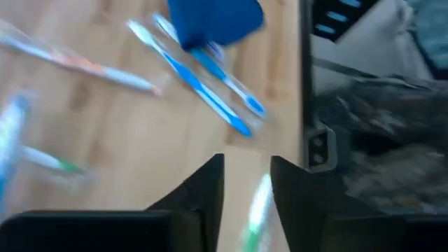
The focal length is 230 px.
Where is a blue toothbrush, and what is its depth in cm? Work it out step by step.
Position in the image: (213, 101)
Endpoints: (128, 20), (251, 136)
Size in pixels = √((251 - 128)² + (136 - 20)²) = 169 px
True size ≈ 20.5 cm
Depth = focal length × true size / size in pixels = 230 × 20.5 / 169 = 27.9 cm
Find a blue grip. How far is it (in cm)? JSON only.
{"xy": [199, 54], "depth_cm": 27.8}
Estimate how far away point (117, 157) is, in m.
0.220
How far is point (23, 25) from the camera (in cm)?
23.9
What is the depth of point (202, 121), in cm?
25.8
